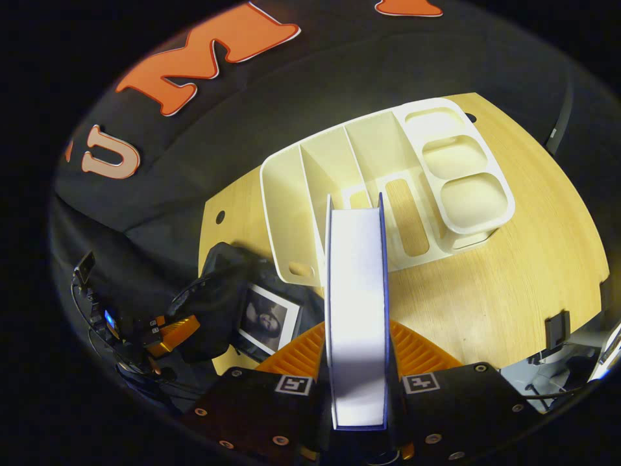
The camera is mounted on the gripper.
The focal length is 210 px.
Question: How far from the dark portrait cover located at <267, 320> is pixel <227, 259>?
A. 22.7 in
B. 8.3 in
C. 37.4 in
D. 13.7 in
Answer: B

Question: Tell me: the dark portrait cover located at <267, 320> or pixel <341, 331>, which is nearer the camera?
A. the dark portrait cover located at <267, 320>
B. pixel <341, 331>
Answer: B

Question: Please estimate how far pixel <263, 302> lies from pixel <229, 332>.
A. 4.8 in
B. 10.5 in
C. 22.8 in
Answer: A

